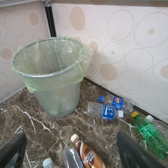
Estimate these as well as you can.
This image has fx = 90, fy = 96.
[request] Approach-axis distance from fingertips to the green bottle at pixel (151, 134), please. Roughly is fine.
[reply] Approximately 0.16 meters.
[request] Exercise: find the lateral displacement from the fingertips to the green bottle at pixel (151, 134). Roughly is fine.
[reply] 0.30 meters right.
